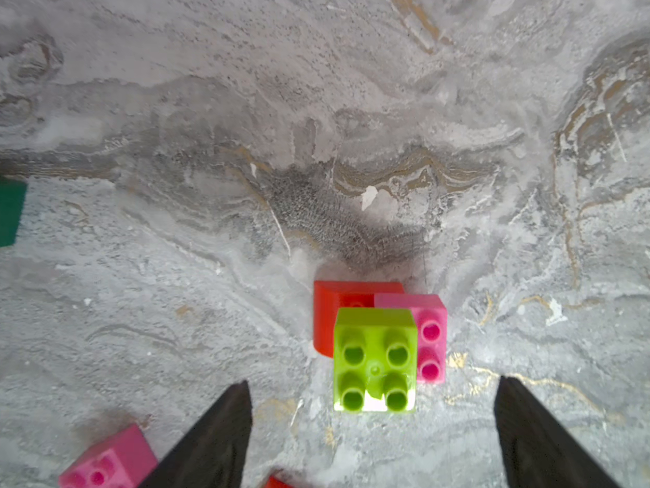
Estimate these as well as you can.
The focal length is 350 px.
Q1. Within 3.1 cm, is the end effector aimed at the lime green lego brick located at column 374, row 334? Write 1 for yes and 0 for no.
A1. 1

Q2. Work out whether, in its camera frame, the gripper shifts up or down to point straight at the pink brick located at column 108, row 472.
A2. Move the hand down.

Q3. Sideways adjustment for the pink brick located at column 108, row 472?
A3. About 12.9 cm to the left.

